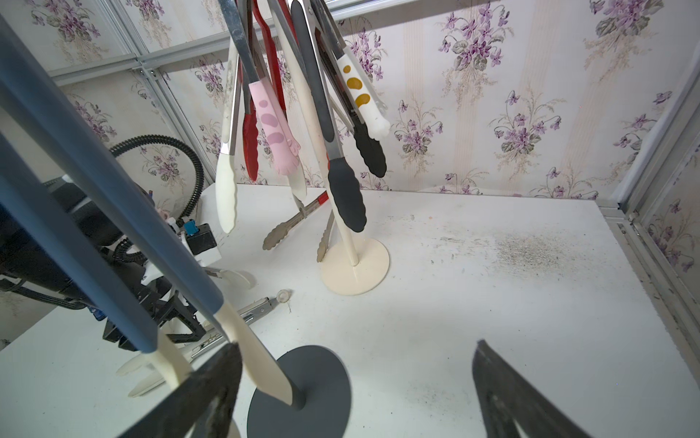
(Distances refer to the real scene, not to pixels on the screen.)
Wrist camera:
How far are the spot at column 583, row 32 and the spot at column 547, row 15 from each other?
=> About 0.06 metres, straight-line.
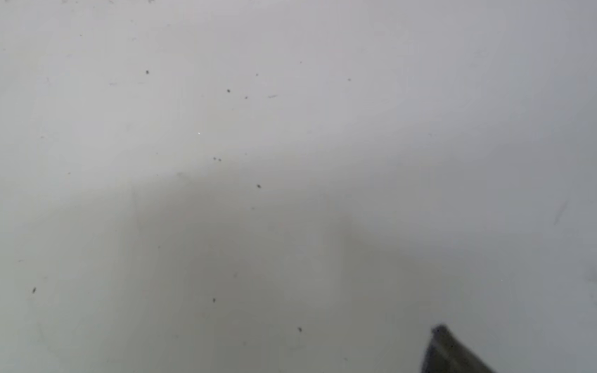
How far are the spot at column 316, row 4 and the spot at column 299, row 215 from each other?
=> About 0.10 metres, straight-line.
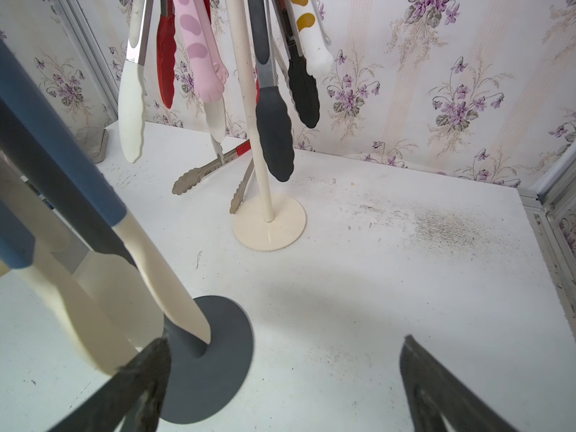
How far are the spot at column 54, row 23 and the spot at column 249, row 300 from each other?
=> About 0.87 metres, straight-line.
